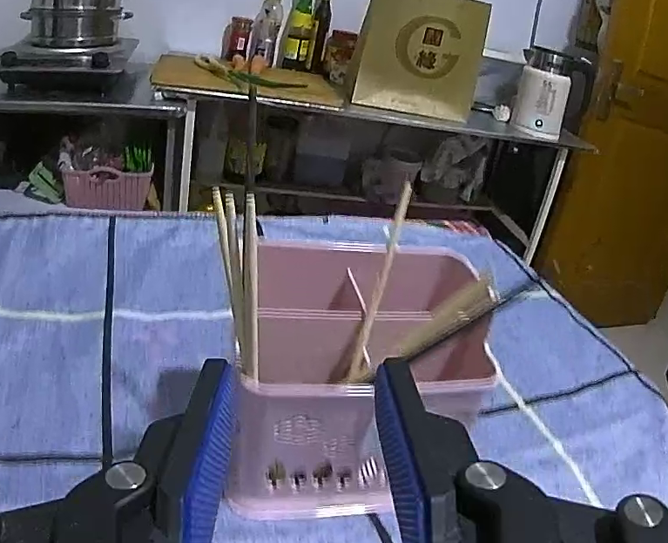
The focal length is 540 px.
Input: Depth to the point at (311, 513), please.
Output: The point at (311, 513) sits about 310 millimetres away.
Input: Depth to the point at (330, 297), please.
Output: The point at (330, 297) sits about 342 millimetres away.
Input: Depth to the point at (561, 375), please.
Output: The point at (561, 375) sits about 477 millimetres away.
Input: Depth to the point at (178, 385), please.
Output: The point at (178, 385) sits about 385 millimetres away.
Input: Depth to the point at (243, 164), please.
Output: The point at (243, 164) sits about 1526 millimetres away.
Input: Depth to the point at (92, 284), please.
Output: The point at (92, 284) sits about 464 millimetres away.
